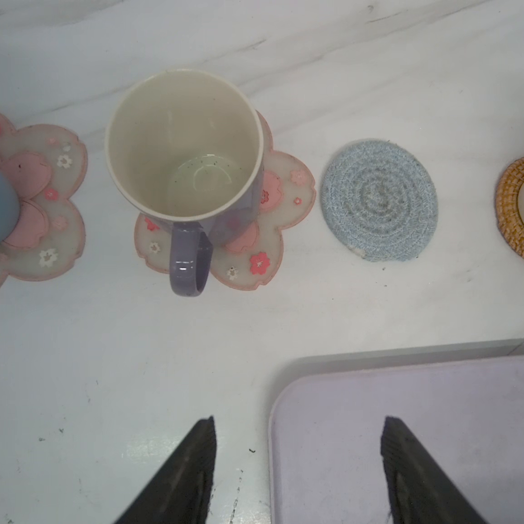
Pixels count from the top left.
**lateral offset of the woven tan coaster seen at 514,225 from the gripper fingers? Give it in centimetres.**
19.8 cm to the right

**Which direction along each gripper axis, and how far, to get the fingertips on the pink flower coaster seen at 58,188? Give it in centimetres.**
19.4 cm to the left; 2.8 cm up; 18.2 cm forward

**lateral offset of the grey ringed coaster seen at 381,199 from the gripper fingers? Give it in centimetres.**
7.1 cm to the right

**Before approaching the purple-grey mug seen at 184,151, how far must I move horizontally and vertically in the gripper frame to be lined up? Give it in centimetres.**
9.2 cm to the left; 5.4 cm up

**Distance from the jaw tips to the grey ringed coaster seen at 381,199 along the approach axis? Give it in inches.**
8.0 in

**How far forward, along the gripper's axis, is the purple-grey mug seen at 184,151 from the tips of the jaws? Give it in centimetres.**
19.2 cm

